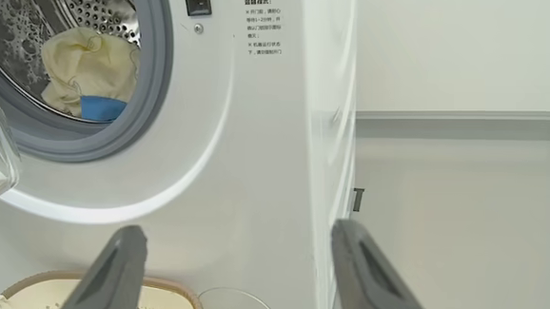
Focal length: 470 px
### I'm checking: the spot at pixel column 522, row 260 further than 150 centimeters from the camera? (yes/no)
No

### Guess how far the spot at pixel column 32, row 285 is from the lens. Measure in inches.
23.2 inches

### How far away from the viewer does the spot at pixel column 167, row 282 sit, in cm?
56.5 centimeters

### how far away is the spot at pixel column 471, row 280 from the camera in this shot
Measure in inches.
28.5 inches

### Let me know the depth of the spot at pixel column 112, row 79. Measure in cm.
56.8 centimeters

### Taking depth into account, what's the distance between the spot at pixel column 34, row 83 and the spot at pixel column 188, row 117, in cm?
26.7 centimeters

